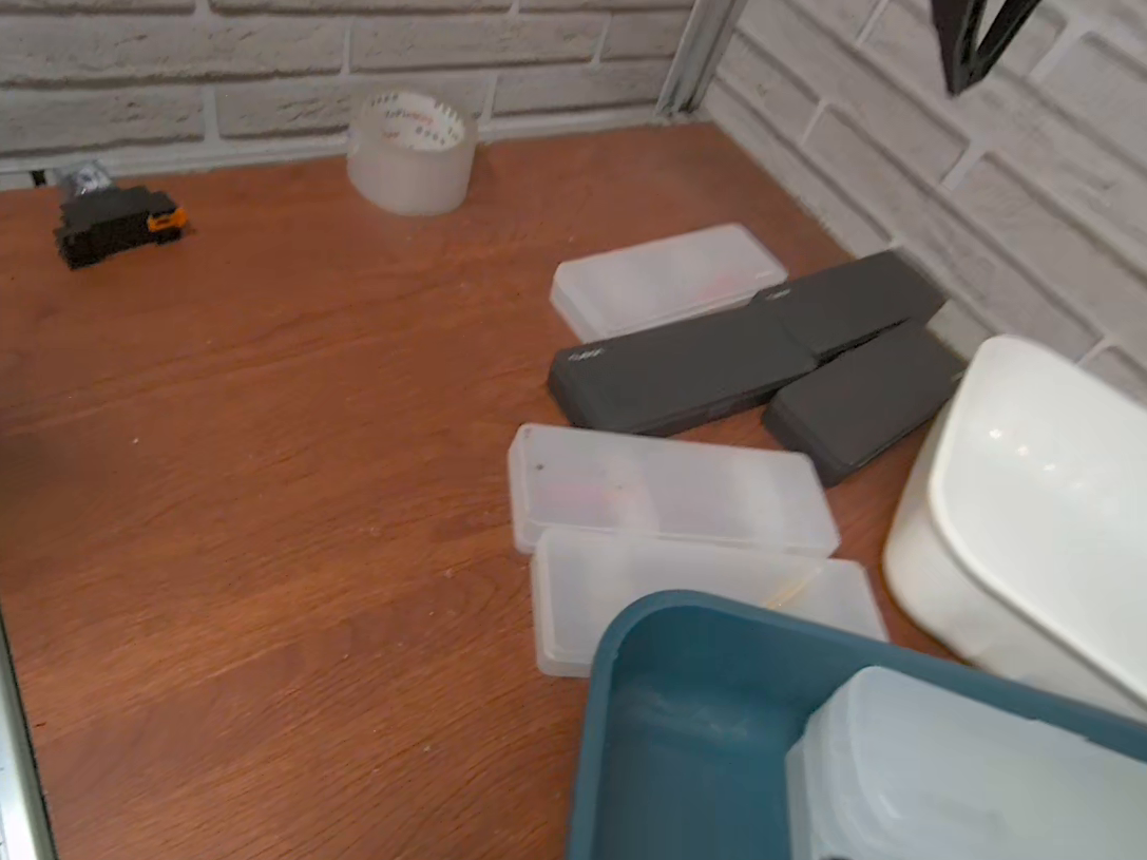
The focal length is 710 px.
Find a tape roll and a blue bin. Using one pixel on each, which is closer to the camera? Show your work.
Tape roll: at (416, 185), depth: about 52.8 cm
Blue bin: at (711, 677), depth: about 34.4 cm
Comparison: 34.4 < 52.8
Closer to the camera: blue bin
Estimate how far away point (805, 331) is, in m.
0.53
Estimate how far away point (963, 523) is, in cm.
47.9
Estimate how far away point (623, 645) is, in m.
0.30
